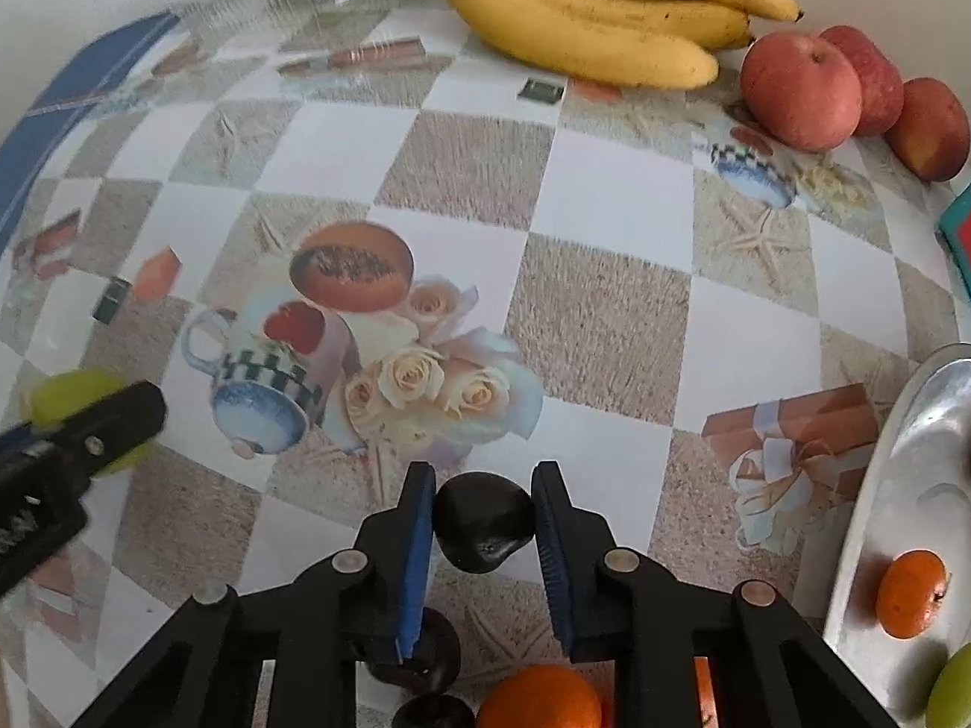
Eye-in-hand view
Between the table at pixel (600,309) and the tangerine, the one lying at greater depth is the table.
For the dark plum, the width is 27 mm.
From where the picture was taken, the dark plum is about 113 mm away.
